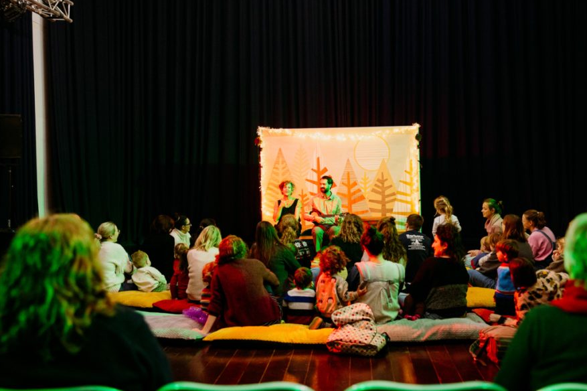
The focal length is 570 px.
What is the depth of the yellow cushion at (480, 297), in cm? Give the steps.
Opposite edges: (466, 297), (493, 297)
Actual size ~ 26.9 cm
Size in pixels = 493 - 466 = 27 px
Depth = focal length * actual size / size in pixels = 570 * 26.9 / 27 = 567.9 cm
